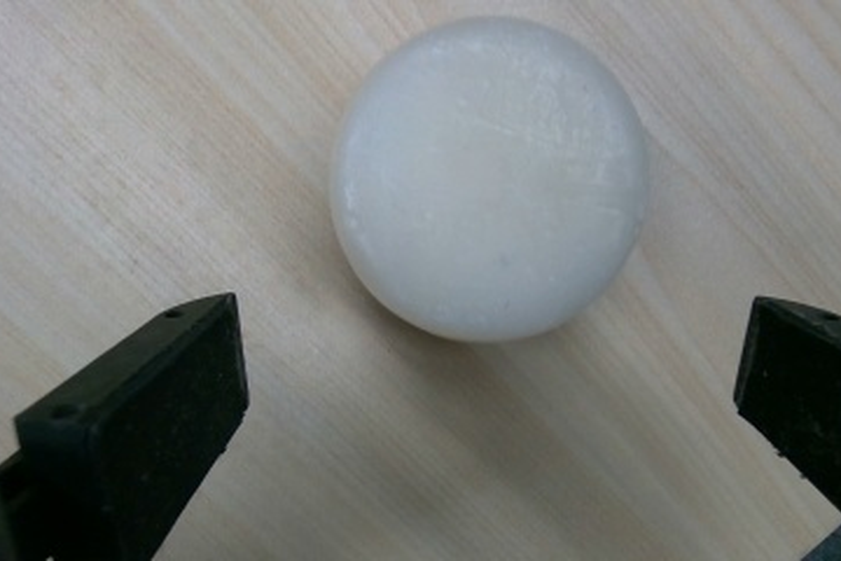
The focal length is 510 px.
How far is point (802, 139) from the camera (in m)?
0.136
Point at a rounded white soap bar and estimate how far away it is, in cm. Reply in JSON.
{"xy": [489, 192], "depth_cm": 10.0}
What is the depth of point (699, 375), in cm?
14.5
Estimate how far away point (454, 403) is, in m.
0.142
